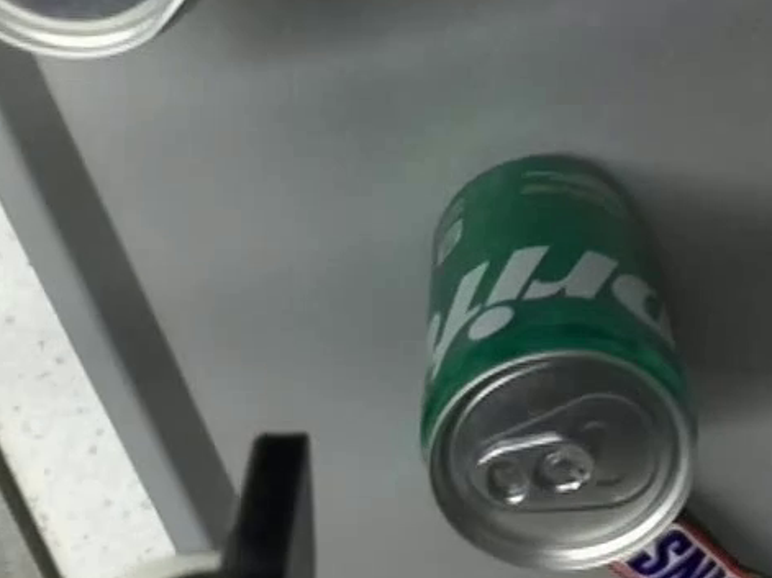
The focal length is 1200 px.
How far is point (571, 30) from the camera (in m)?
0.297
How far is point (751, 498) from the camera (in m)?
0.359
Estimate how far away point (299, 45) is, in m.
0.303
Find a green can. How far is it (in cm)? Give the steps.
Location: (554, 413)
Edges: (428, 362), (679, 362)
Size in the image = 679 - 428 = 251 px
Actual size ≈ 5.0 cm
Distance from the camera = focal length × actual size / size in the image = 1200 × 5.0 / 251 = 23.9 cm
